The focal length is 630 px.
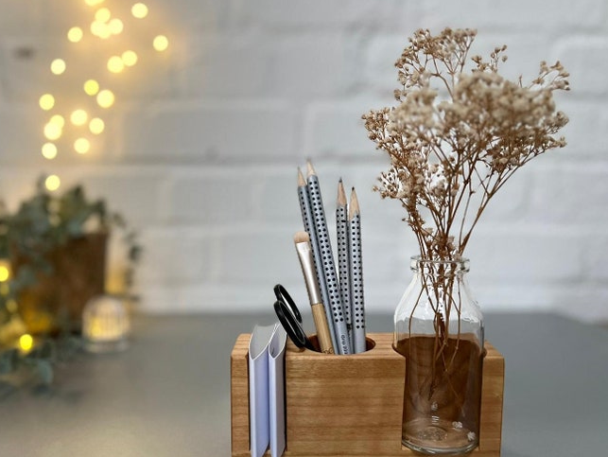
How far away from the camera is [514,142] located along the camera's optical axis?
19.4 inches

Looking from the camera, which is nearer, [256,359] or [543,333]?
[256,359]

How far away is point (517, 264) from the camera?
116 centimetres

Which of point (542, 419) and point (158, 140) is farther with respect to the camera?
point (158, 140)

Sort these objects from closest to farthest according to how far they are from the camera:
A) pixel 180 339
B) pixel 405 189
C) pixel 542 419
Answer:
1. pixel 405 189
2. pixel 542 419
3. pixel 180 339

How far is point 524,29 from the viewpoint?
1.11m

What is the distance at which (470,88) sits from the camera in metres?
0.45

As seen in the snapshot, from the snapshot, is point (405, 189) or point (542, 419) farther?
point (542, 419)

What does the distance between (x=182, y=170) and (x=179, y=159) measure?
0.02 meters

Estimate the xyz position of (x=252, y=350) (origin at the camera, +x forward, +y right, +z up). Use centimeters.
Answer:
(55, -4, -11)

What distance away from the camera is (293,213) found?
1.13m

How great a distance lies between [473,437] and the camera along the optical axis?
533mm

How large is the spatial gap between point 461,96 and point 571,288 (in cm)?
84

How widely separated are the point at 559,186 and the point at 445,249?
704 millimetres

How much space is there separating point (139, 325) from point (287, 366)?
609 millimetres

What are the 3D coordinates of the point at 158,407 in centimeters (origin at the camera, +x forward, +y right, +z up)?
(69, -16, -20)

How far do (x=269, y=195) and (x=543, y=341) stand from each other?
20.0 inches

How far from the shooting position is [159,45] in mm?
1077

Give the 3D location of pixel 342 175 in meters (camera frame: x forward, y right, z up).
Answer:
(1.13, 0.07, 0.09)

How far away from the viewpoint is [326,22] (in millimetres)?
1091

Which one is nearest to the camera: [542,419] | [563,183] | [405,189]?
[405,189]

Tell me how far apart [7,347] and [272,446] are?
54 centimetres

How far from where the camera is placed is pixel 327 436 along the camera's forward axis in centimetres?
53
